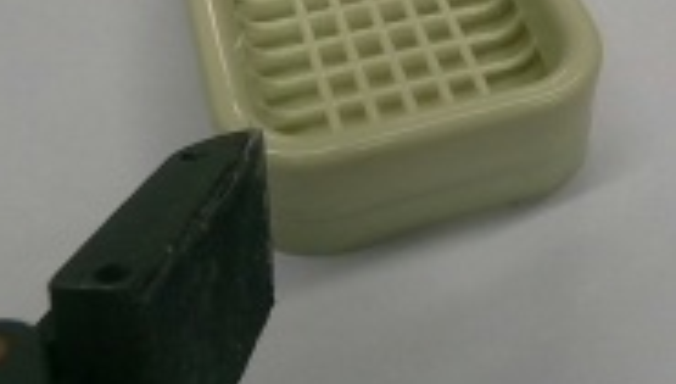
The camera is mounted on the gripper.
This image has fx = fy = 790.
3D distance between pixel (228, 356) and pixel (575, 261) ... 0.101 m
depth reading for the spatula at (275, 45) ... Not found
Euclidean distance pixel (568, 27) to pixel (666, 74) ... 0.047 m
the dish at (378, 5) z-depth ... 0.195 m
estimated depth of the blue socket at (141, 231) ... Can't see any blue socket
